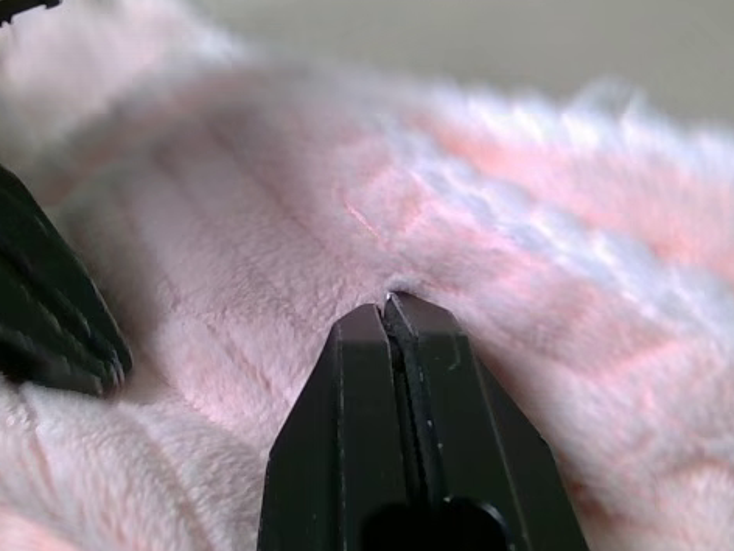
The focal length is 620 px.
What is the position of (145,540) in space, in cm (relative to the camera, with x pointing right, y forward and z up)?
(-2.7, 7.1, -3.2)

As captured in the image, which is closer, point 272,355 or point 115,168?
point 272,355

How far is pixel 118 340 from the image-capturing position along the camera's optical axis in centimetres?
9.7

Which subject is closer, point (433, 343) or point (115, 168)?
point (433, 343)

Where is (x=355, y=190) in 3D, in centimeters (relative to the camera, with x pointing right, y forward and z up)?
(-0.2, 11.1, 1.5)

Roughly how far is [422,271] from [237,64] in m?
0.080

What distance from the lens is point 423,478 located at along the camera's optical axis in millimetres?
63

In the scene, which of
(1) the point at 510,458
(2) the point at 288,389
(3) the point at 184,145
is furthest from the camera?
(3) the point at 184,145

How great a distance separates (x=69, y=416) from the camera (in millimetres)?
86

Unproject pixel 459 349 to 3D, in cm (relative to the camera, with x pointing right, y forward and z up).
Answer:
(1.1, 7.4, -0.9)

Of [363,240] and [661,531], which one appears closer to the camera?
[661,531]

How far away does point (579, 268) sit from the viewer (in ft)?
0.286

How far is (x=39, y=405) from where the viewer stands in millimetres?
88

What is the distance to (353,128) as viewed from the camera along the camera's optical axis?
120mm

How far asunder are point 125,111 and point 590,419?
127mm

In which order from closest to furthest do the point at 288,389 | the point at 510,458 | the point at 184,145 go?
1. the point at 510,458
2. the point at 288,389
3. the point at 184,145

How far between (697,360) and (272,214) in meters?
0.072

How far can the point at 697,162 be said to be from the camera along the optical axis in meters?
0.096

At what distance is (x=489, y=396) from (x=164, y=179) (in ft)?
0.278

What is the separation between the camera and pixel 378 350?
7.5cm

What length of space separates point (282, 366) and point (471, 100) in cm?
6.6

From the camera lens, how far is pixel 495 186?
10.3 centimetres

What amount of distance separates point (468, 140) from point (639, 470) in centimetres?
6.4
